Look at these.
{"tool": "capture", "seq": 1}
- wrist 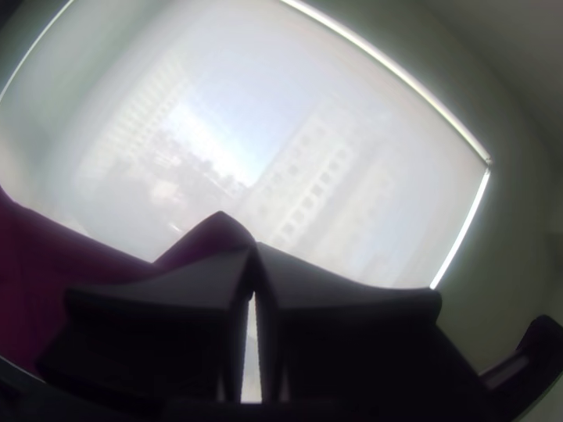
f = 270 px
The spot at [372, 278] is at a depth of 31.3 inches.
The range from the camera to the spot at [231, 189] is 29.4 inches.
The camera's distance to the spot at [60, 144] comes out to 26.8 inches.
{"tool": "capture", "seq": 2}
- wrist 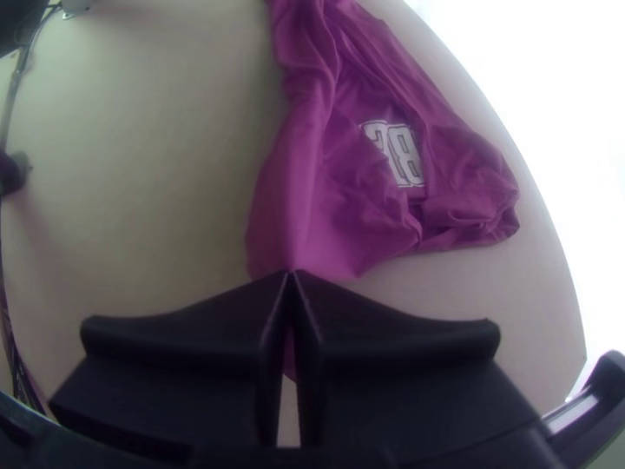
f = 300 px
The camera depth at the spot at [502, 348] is 11.8 inches.
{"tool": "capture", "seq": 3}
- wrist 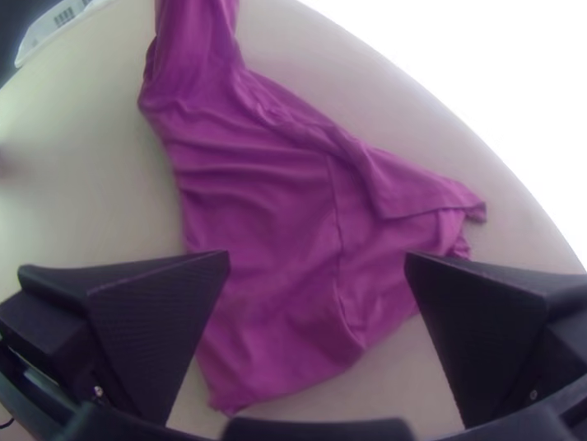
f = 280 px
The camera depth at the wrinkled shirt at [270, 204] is 10.1 inches.
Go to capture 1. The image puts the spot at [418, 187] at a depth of 31.1 inches.
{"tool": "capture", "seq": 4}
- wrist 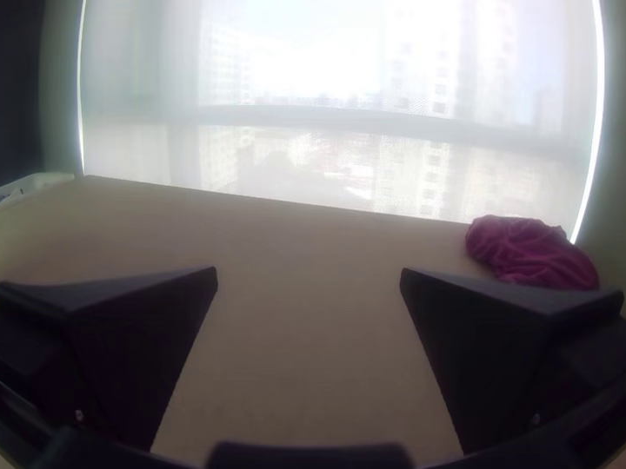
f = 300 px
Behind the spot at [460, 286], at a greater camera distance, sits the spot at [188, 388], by 5.2 inches.
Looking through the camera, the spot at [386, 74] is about 25.3 inches away.
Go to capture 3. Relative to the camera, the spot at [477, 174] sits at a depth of 11.3 inches.
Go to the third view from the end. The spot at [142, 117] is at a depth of 10.0 inches.
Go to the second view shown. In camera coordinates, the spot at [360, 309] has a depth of 2.6 inches.
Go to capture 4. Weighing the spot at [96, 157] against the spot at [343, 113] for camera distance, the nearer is the spot at [343, 113].
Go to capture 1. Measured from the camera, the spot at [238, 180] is 29.4 inches away.
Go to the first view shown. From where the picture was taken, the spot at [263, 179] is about 29.6 inches away.
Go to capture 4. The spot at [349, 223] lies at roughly 20.5 inches from the camera.
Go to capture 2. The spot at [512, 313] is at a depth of 12.6 inches.
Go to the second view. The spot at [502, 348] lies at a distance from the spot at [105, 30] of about 26.8 inches.
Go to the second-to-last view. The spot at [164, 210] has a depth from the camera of 10.5 inches.
